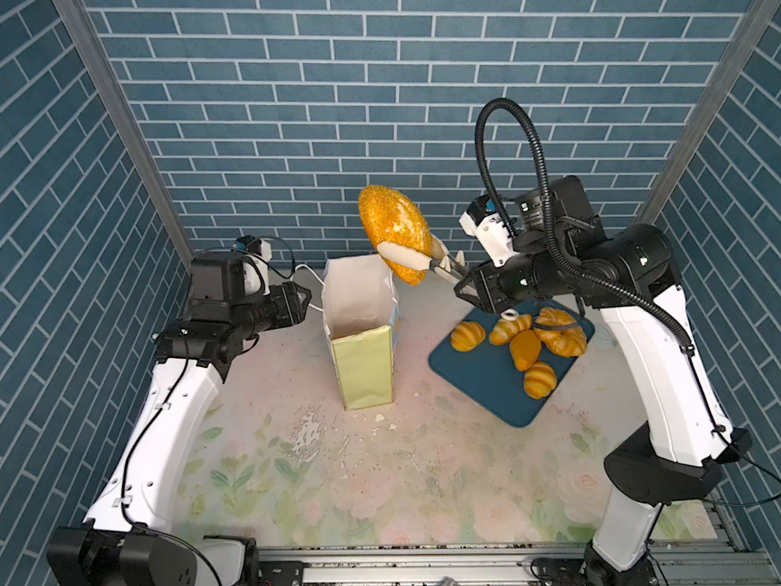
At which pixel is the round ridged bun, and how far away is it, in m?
(467, 337), 1.048 m
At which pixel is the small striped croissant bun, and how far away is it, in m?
(541, 378), 0.978 m
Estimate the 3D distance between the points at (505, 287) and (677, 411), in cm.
22.6
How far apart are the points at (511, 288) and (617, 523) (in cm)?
35.5
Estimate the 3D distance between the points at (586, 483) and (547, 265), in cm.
58.0
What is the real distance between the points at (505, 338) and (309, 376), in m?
0.476
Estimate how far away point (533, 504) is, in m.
0.843
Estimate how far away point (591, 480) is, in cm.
87.4
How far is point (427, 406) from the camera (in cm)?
98.3
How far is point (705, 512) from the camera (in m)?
0.837
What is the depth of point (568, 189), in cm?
45.7
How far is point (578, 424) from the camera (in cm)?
95.5
